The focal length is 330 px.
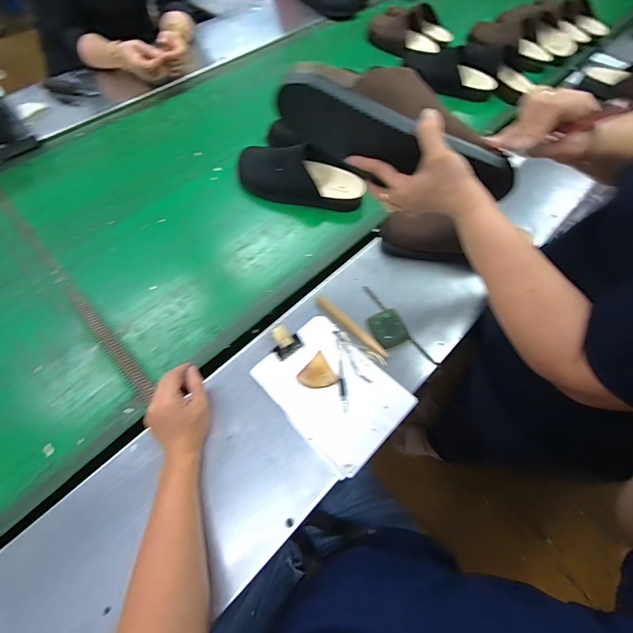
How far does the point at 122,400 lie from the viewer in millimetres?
518

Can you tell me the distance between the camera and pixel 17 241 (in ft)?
2.20

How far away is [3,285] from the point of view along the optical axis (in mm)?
620

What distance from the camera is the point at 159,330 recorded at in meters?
0.58

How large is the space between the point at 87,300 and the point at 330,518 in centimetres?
56.0

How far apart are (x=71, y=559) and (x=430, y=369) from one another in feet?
1.79

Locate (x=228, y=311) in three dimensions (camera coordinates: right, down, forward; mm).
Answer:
(-162, -9, 609)

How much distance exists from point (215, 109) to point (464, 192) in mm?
793

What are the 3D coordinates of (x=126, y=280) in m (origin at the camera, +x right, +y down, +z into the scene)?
(-0.356, -0.067, 0.622)

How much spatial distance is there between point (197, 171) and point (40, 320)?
1.483 ft

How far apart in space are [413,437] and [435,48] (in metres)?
1.24

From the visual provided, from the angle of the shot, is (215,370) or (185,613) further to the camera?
(215,370)

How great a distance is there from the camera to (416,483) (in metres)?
1.07

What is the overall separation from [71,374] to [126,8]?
1.15 metres

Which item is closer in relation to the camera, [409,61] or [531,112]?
[531,112]

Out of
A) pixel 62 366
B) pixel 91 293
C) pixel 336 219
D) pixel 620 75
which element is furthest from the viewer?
pixel 620 75

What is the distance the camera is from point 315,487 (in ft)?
1.49

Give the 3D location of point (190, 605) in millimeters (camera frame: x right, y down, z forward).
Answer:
(-124, 284, 326)

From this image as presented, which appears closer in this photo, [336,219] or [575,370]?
[575,370]

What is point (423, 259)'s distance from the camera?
64.8 cm

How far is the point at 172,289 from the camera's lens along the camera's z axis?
24.66 inches

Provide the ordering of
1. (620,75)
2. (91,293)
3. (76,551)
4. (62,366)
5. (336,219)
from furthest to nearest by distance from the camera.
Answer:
1. (620,75)
2. (336,219)
3. (91,293)
4. (62,366)
5. (76,551)

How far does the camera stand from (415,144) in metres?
0.35
